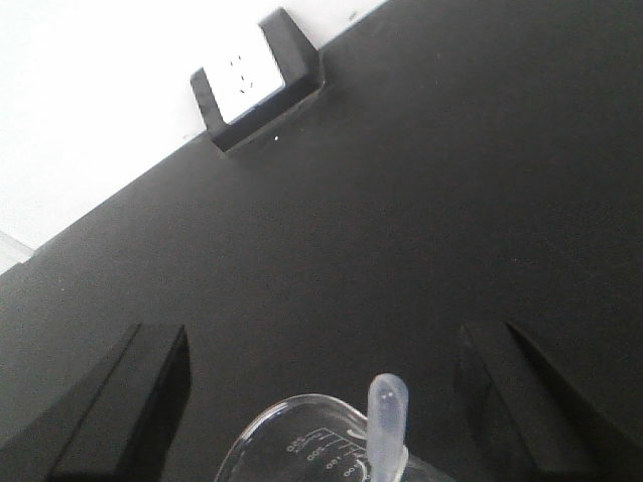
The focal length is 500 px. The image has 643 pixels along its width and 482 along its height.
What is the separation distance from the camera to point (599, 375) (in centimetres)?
22.2

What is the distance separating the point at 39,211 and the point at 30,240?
0.07m

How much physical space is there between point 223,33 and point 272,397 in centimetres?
44.3

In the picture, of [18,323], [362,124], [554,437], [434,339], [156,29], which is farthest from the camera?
[18,323]

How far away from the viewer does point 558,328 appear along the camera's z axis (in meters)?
0.24

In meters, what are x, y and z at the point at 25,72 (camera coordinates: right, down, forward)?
(-0.362, -0.207, 0.607)

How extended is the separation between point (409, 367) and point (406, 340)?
1.7 cm

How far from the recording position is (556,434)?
0.08 m

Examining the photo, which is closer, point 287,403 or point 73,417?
point 73,417

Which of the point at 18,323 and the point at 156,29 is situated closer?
the point at 156,29

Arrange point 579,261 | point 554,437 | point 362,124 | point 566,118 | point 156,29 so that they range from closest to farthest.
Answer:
point 554,437
point 579,261
point 566,118
point 362,124
point 156,29

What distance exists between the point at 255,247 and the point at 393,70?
0.710 feet

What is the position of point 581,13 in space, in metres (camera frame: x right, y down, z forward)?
(0.192, -0.168, 0.365)

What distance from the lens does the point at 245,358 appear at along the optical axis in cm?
36.7

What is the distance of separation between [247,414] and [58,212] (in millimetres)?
585

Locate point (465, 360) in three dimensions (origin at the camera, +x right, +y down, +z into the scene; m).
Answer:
(0.030, 0.025, 0.106)

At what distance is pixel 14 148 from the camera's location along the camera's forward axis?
685 millimetres

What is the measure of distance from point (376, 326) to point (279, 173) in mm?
231

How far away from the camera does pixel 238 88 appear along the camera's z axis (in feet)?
1.85

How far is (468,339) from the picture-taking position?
10.4 centimetres

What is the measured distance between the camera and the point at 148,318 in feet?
1.59

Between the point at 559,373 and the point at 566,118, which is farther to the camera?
the point at 566,118

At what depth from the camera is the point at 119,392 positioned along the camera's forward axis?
8.7cm
